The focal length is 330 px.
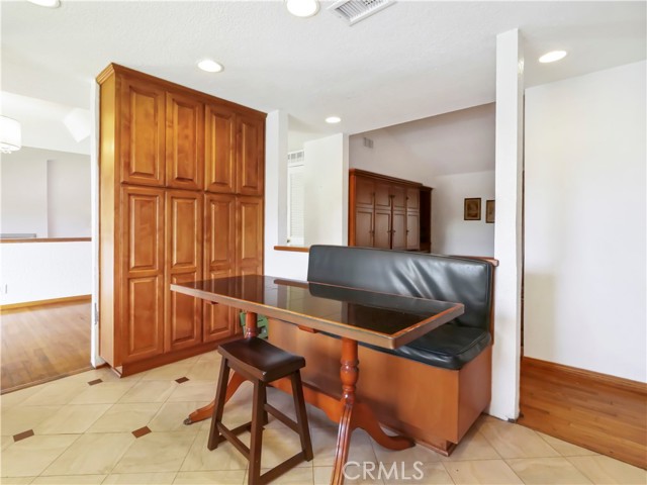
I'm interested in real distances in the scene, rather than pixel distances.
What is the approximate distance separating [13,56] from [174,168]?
125 centimetres

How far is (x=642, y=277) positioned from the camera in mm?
2430

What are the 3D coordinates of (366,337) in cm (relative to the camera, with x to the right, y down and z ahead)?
(15, 34, 116)

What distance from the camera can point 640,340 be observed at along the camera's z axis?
2.45 m

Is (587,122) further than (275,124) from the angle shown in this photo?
No

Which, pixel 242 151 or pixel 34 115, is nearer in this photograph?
pixel 242 151

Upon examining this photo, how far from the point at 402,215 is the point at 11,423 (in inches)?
199

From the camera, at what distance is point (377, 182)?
4.92m

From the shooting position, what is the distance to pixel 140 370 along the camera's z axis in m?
2.71

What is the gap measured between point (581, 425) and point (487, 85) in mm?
2610

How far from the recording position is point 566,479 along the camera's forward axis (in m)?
1.58

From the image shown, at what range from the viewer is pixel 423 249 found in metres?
6.30

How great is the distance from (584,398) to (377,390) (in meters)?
1.59

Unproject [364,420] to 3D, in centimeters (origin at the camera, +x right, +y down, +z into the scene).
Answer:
(20, 89, 164)

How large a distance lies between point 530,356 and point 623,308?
2.55ft

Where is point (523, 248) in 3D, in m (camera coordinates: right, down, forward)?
(1.74, 0.05, 2.86)

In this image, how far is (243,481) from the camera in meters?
1.55

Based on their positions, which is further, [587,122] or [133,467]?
[587,122]

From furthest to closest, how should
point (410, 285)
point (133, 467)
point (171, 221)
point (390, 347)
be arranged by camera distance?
point (171, 221), point (410, 285), point (133, 467), point (390, 347)

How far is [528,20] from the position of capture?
195 centimetres

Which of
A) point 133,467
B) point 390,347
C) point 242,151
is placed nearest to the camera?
point 390,347

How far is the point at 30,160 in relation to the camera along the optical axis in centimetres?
593

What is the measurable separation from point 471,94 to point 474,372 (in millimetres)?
2455
